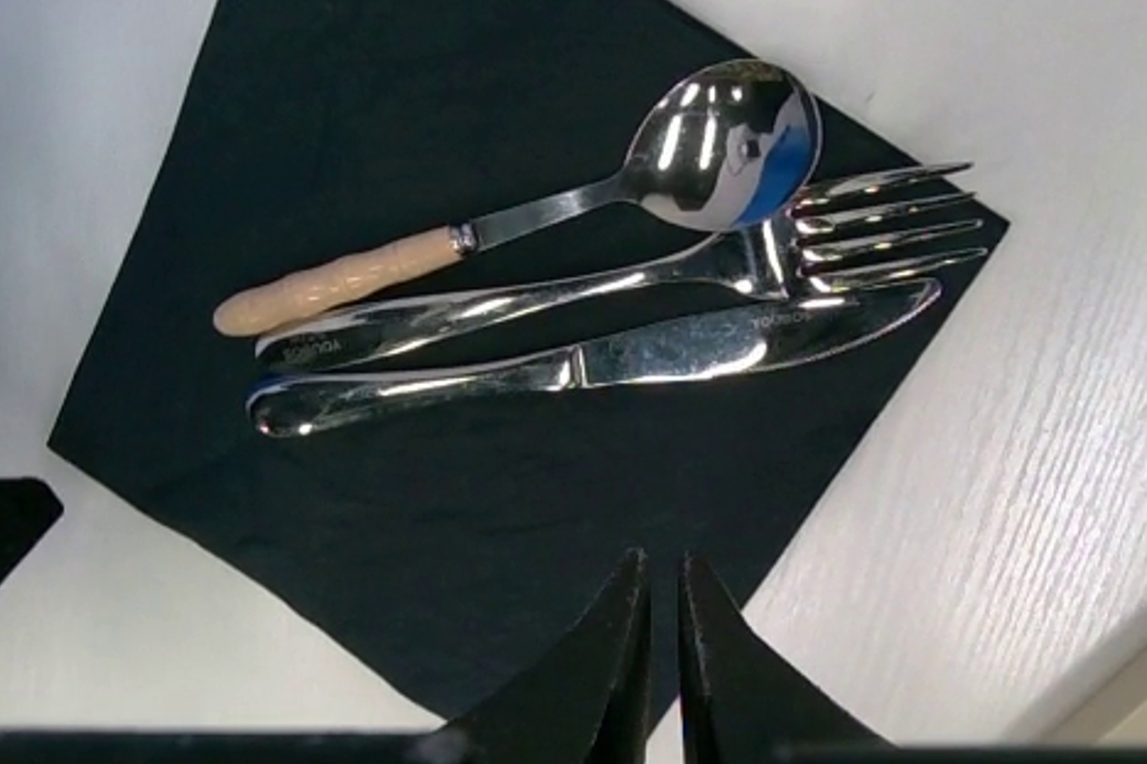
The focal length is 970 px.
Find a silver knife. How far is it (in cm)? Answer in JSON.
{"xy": [757, 337], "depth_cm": 24.1}
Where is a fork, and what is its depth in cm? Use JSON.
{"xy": [851, 232], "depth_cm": 23.0}
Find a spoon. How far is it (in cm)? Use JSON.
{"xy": [725, 151], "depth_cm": 21.4}
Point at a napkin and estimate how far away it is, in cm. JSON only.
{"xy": [418, 65], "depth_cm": 24.2}
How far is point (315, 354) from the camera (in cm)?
26.4
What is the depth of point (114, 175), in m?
0.265
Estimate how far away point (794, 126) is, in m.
0.211
